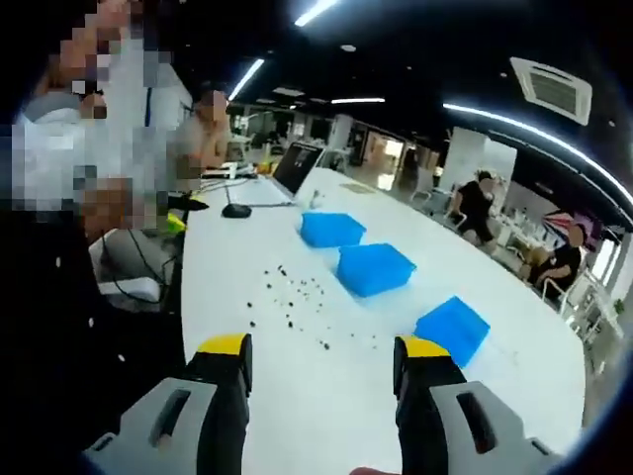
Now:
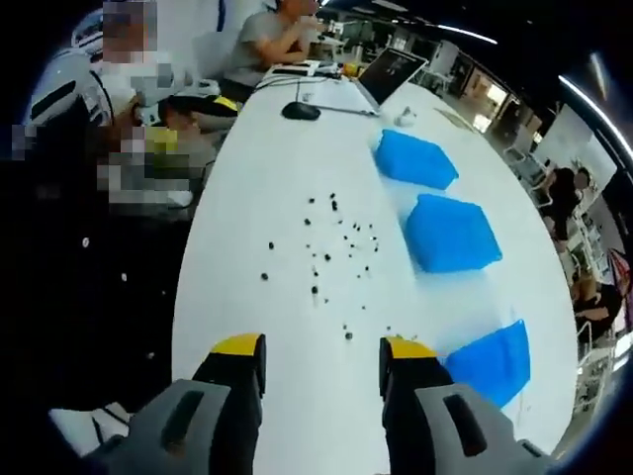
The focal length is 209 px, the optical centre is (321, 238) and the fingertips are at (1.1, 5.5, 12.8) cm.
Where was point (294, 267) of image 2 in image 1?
[270, 314]
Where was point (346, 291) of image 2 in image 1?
[312, 321]
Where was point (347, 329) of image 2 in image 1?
[324, 343]
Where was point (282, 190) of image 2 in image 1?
[242, 269]
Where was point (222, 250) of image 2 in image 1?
[212, 314]
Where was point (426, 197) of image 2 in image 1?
[346, 249]
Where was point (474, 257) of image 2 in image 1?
[395, 276]
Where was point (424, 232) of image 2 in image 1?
[352, 272]
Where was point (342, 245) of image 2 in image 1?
[298, 295]
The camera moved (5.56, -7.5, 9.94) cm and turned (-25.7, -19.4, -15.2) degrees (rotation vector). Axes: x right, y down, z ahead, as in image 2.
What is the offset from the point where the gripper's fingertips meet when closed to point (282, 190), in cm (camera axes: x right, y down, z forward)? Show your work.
Same point in image 1: (242, 269)
Lens distortion: too large to triangulate
Depth by eye ≈ 32.2 cm
Right of the camera ≈ -6.2 cm
Down from the camera ≈ -7.7 cm
Offset = (right, down, depth) − fingertips = (-6.2, -7.7, 32.2) − (1.1, 5.5, 12.8) = (-7.3, -13.2, 19.4) cm
Would the fingertips close on that exact spot? no
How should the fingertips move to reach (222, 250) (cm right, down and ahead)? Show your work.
Same point in image 1: (212, 314)
Lens distortion: too large to triangulate
Depth by eye ≈ 25.2 cm
Right of the camera ≈ -13.1 cm
Down from the camera ≈ 1.6 cm
Offset = (right, down, depth) − fingertips = (-13.1, 1.6, 25.2) − (1.1, 5.5, 12.8) = (-14.2, -3.9, 12.4) cm
Would the fingertips close on that exact spot? no
